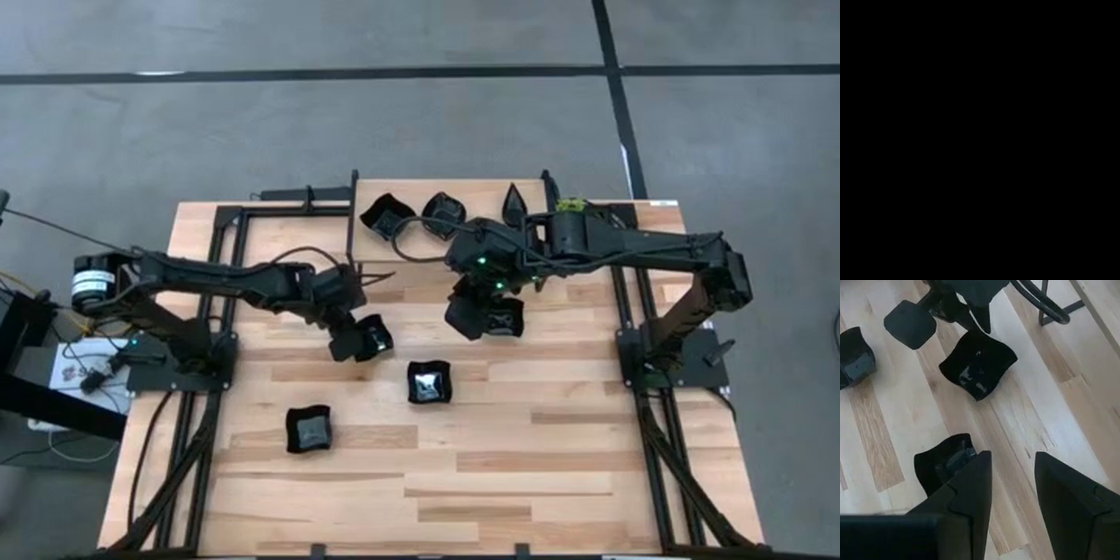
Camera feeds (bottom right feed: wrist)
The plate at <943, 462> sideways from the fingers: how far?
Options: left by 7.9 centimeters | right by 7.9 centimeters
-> left by 7.9 centimeters
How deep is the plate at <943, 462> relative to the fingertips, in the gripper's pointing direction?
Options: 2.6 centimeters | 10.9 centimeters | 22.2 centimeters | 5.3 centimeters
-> 22.2 centimeters
